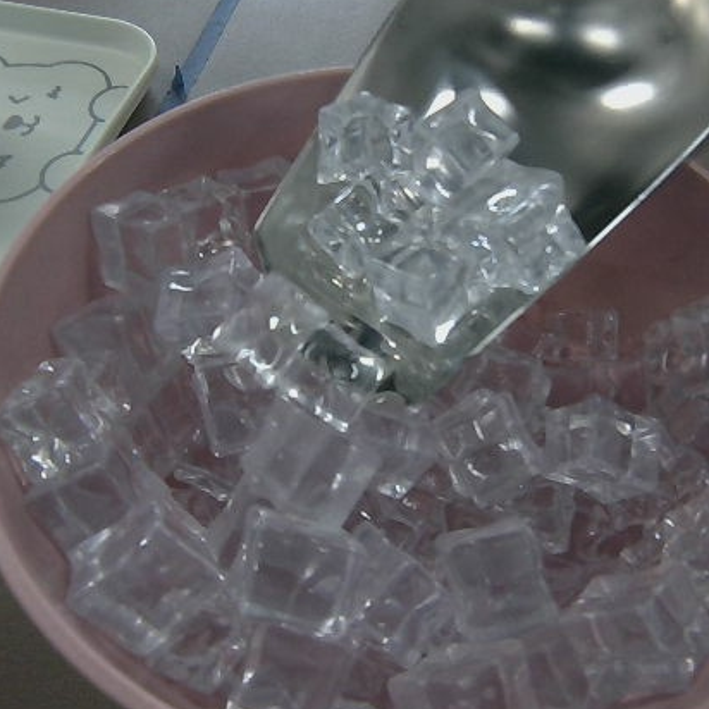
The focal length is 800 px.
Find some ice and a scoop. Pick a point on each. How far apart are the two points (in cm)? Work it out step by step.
Ice: pixel (489, 565), depth ≈ 18.6 cm
Scoop: pixel (611, 36), depth ≈ 20.0 cm
Offset in the image plane ≈ 13.2 cm
Depth offset = 20.0 - 18.6 = 1.4 cm
Distance = sqrt(offset in the image plane^2 + depth offset^2) = sqrt(13.2^2 + 1.4^2) = 13.3 cm
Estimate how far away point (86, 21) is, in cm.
40.0
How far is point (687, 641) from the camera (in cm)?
17.0
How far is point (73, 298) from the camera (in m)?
0.205
